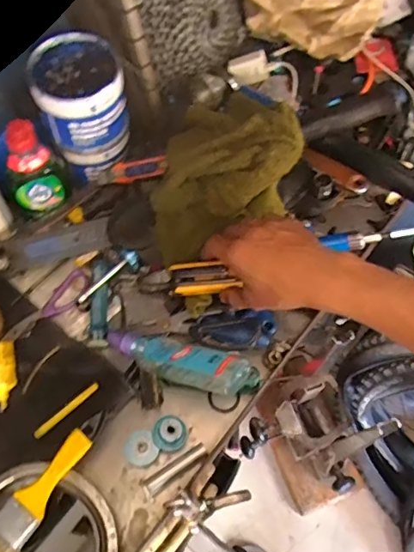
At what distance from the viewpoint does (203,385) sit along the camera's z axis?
51.1 cm

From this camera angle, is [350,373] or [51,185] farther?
[350,373]

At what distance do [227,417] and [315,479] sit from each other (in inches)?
32.58

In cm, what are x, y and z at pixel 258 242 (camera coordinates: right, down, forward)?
(4.8, -3.2, 47.3)

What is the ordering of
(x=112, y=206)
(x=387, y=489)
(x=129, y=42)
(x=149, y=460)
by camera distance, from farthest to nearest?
(x=387, y=489) > (x=112, y=206) > (x=129, y=42) > (x=149, y=460)

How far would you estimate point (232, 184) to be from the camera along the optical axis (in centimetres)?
53.8

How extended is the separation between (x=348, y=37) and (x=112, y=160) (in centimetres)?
34.7

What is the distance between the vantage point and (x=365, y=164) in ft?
1.942

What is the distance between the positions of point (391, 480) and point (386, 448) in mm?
82

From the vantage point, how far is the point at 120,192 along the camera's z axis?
0.632 m

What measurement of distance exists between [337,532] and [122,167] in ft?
3.573

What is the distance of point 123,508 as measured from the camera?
50.0 cm

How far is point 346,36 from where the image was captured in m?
0.646

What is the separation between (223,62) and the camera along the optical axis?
0.687m

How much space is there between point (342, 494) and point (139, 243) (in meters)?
0.985

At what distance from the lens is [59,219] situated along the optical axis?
2.168 ft

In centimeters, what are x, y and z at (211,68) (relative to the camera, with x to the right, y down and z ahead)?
(0.6, -28.8, 68.2)

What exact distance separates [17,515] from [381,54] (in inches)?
29.44

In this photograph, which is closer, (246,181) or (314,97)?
(246,181)

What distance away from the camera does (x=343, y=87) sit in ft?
2.394

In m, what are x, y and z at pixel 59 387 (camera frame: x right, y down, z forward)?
(-0.163, 0.123, 0.545)

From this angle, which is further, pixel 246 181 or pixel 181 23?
pixel 181 23

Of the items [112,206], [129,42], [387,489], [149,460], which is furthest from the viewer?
[387,489]
